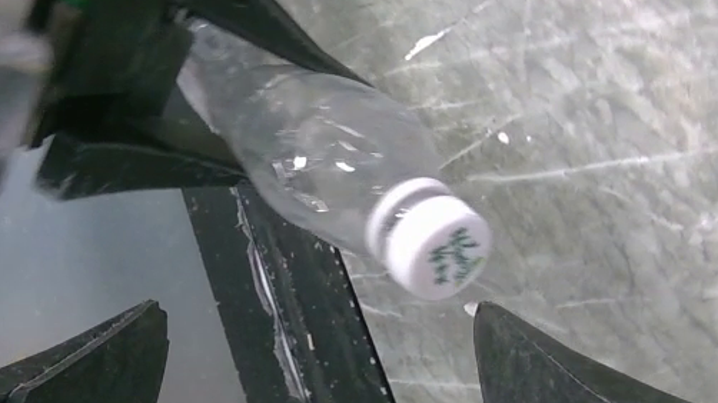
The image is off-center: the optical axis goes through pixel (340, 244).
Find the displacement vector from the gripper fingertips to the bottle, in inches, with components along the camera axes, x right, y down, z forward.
(0.1, -1.9, 1.2)
